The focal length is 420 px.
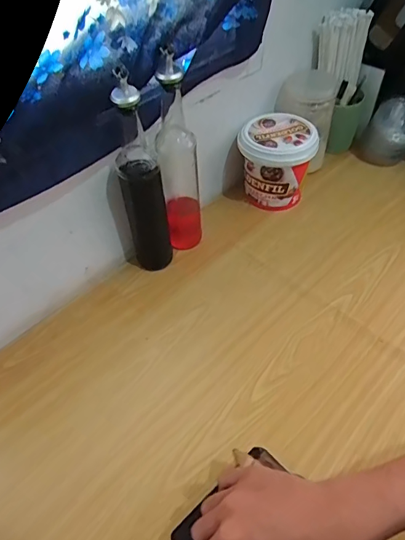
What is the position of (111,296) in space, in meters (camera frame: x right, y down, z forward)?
(-0.142, 0.042, 0.657)

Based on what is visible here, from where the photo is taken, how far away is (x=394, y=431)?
508 mm

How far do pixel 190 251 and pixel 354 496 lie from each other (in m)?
0.459

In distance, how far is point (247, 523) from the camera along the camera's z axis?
334 millimetres

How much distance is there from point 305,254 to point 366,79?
1.260 feet

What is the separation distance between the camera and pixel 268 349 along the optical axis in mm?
588

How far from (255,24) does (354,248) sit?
38.0cm

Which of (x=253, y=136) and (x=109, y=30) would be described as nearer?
(x=109, y=30)

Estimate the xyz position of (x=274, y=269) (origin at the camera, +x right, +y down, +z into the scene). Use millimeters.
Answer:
(117, 0, 683)

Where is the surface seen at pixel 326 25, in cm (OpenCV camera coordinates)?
(21.6, -42.5, 73.3)

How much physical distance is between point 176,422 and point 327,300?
0.286 m

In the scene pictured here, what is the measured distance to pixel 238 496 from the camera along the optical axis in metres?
0.353

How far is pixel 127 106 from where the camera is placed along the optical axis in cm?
49.1

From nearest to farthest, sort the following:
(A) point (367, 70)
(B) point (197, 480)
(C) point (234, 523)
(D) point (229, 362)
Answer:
(C) point (234, 523)
(B) point (197, 480)
(D) point (229, 362)
(A) point (367, 70)

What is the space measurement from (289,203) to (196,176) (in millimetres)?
209

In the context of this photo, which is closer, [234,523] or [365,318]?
[234,523]

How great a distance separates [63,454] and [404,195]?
2.296ft

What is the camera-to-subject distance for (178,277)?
0.687 meters

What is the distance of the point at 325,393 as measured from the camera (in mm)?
538

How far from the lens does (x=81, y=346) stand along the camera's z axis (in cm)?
59.6

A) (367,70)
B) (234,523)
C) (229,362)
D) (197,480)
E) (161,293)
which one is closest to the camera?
(234,523)

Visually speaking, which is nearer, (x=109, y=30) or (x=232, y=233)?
(x=109, y=30)

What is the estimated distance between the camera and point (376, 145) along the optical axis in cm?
83.9
